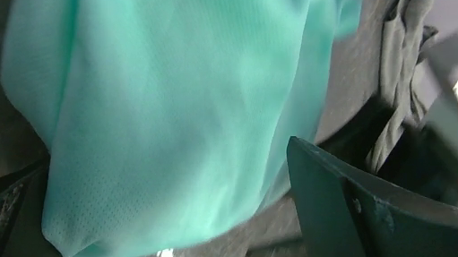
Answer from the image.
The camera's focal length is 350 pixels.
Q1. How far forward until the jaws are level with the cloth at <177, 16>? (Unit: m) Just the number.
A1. 0.043

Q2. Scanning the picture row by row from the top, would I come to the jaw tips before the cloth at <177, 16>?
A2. no

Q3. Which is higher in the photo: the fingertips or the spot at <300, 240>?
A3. the fingertips

